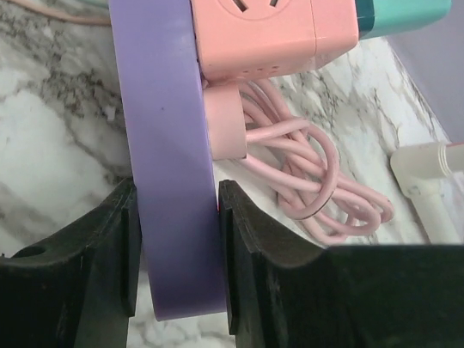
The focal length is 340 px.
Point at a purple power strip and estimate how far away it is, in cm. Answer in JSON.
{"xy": [149, 6], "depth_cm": 12.1}
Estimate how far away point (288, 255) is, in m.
0.068
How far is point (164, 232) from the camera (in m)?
0.128
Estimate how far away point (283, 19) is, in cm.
11.8
